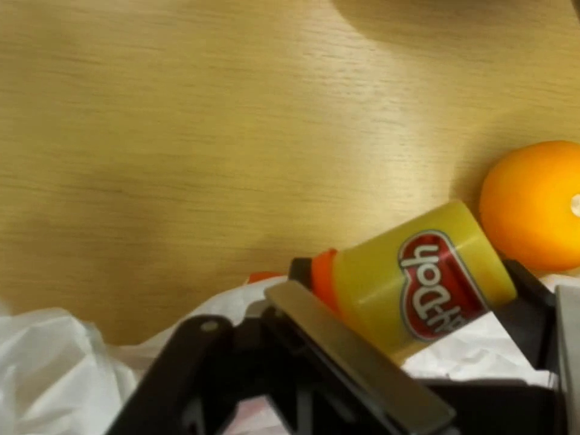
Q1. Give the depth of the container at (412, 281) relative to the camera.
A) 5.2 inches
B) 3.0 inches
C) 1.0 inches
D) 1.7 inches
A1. A) 5.2 inches

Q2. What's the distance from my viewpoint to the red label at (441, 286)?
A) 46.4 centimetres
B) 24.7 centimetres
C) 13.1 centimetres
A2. C) 13.1 centimetres

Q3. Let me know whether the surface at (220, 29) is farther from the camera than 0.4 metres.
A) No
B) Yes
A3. A) No

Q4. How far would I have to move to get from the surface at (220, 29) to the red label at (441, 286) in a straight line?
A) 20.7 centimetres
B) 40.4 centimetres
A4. A) 20.7 centimetres

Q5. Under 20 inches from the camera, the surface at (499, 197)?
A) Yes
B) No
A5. A) Yes

